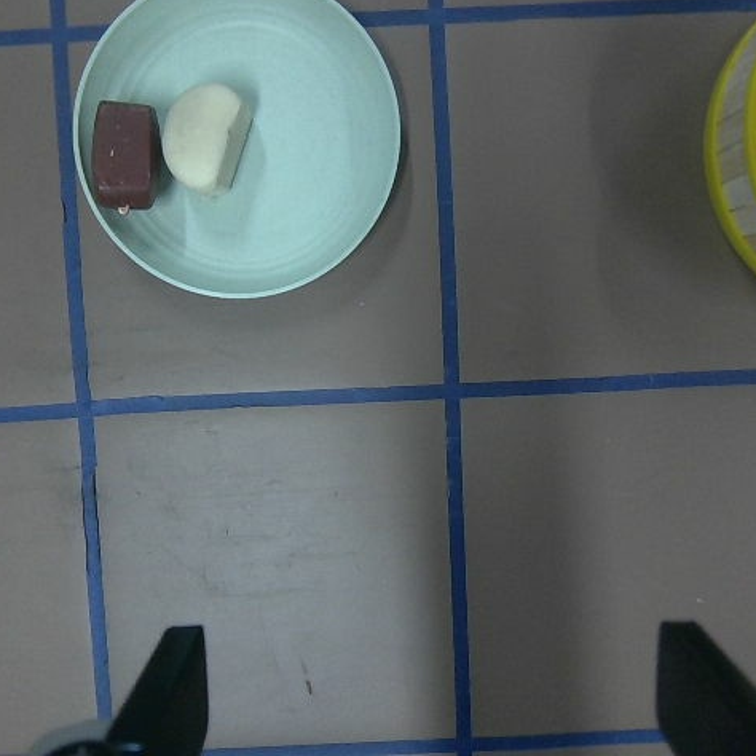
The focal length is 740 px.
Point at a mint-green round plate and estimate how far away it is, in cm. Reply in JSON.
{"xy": [307, 198], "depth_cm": 47.2}
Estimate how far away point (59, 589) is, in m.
0.490
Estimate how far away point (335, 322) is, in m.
0.479
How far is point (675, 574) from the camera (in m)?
0.487
